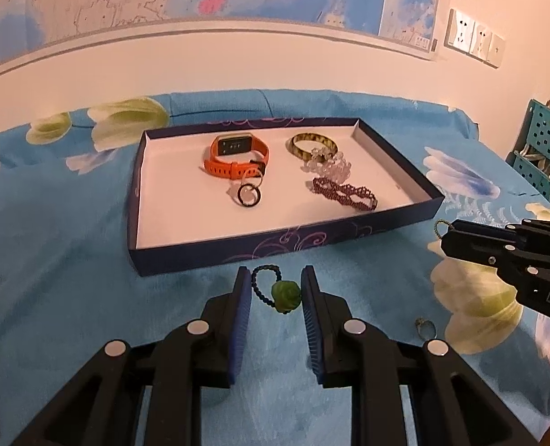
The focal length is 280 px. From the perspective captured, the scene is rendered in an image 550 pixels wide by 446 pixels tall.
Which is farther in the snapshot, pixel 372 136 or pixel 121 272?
pixel 372 136

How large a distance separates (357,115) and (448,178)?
0.19 metres

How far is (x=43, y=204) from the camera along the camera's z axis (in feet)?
0.73

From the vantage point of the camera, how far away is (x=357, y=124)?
1.224 feet

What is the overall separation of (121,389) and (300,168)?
0.933 feet

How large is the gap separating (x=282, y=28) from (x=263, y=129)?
0.16 meters

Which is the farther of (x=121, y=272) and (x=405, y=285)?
(x=405, y=285)

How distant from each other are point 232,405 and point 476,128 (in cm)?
78.1

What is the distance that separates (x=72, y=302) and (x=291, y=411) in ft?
0.55

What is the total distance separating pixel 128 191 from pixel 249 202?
126 millimetres

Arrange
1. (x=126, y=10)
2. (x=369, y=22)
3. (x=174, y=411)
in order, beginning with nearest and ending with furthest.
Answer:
(x=174, y=411) < (x=126, y=10) < (x=369, y=22)

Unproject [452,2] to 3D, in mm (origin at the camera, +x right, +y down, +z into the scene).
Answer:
(356, -428, 327)

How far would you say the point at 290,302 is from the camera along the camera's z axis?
12.4cm

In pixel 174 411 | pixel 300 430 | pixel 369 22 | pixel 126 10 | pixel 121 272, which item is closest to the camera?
pixel 174 411

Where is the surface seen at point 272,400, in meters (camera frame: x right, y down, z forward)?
(-0.001, 0.105, 0.138)

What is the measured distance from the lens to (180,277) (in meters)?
0.19

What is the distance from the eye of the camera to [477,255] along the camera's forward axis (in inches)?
5.39

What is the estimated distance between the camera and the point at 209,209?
24.6cm

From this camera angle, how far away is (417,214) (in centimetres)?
24.9

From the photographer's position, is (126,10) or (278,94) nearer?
(126,10)

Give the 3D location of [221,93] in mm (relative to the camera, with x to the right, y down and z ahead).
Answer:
(-78, -187, 364)

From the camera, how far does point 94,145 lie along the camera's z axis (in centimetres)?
33.3

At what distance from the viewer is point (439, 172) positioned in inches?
13.60
